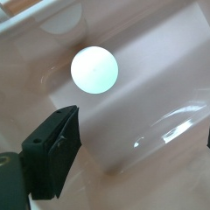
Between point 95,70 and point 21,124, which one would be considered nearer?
point 21,124

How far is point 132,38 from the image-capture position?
213 millimetres

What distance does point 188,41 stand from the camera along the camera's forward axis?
0.215m

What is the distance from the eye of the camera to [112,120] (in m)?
0.224

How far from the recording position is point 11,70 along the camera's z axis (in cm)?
13.9

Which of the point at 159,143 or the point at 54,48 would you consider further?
the point at 159,143

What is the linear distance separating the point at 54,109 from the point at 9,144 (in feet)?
0.355

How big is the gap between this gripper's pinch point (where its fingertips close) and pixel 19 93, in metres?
0.103

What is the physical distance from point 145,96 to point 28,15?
159mm

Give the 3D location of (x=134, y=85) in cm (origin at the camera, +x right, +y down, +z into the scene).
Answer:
(3.5, -2.3, 22.0)

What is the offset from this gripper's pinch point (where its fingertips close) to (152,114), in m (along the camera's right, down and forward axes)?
(0.036, 0.004, 0.113)

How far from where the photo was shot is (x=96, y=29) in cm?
21.0

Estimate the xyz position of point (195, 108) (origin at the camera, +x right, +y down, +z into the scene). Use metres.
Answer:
(0.113, 0.005, 0.226)

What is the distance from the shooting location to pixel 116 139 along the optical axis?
0.747 ft

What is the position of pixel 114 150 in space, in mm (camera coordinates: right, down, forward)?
(13, 56, 230)

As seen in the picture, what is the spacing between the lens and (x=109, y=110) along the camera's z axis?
223mm

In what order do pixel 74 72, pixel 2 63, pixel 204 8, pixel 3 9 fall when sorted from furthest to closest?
pixel 204 8
pixel 74 72
pixel 2 63
pixel 3 9

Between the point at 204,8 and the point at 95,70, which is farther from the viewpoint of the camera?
the point at 204,8

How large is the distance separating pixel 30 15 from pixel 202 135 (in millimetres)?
203

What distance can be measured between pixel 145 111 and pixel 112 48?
0.083m

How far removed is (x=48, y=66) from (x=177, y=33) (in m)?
0.152

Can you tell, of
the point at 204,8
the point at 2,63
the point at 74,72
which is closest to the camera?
the point at 2,63

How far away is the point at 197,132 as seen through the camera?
21.7 centimetres

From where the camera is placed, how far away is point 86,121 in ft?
0.733

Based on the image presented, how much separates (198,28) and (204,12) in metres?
0.019

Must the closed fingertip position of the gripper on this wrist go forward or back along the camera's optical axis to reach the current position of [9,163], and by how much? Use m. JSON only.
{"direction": "back", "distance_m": 0.046}

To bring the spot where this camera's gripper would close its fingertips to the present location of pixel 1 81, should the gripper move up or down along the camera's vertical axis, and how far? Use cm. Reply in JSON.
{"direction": "up", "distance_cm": 2.2}
